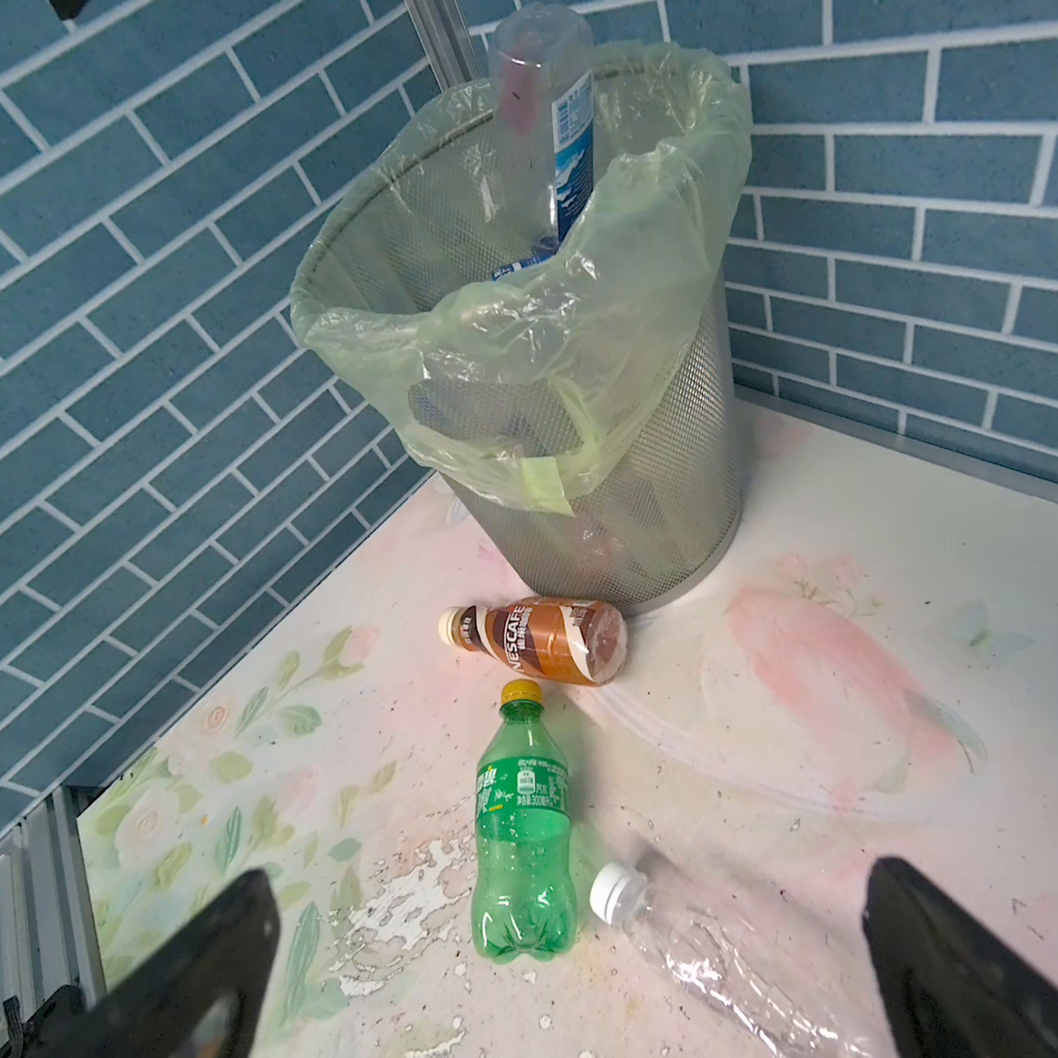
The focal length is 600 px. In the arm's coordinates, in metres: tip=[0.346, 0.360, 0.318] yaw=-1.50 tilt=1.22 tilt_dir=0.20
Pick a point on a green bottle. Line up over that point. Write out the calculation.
Green bottle: pixel (523, 897)
Going straight down, the gripper lands at: (752, 1050)
Error right in the picture ≈ -0.110 m
Error up in the picture ≈ 0.064 m
Picture right, in the arm's axes = (cos(yaw), sin(yaw)) = (cos(-1.50), sin(-1.50)) = (0.071, -0.997)
Picture up, in the arm's axes = (-sin(yaw), cos(yaw)) = (0.997, 0.071)
Move = error right × picture right + error up × picture up = -0.110 × (0.071, -0.997) + 0.064 × (0.997, 0.071) = (0.056, 0.114) m
Goal = tip + move = (0.346, 0.360) + (0.056, 0.114) = (0.402, 0.474) m
Length of the move = √(0.056² + 0.114²) = 0.127 m
Lined up before the move (within 0.02 m)? 0.127 ≥ 0.02, so no
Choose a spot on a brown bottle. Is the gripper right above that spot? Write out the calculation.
Brown bottle: pixel (558, 641)
Going straight down, the gripper lands at: (752, 1050)
Error right in the picture ≈ -0.083 m
Error up in the picture ≈ 0.213 m
Picture right, in the arm's axes = (cos(yaw), sin(yaw)) = (cos(-1.50), sin(-1.50)) = (0.071, -0.997)
Picture up, in the arm's axes = (-sin(yaw), cos(yaw)) = (0.997, 0.071)
Move = error right × picture right + error up × picture up = -0.083 × (0.071, -0.997) + 0.213 × (0.997, 0.071) = (0.206, 0.098) m
Goal = tip + move = (0.346, 0.360) + (0.206, 0.098) = (0.552, 0.458) m
Length of the move = √(0.206² + 0.098²) = 0.228 m
Lined up (within 0.02 m)? 0.228 ≥ 0.02, so no
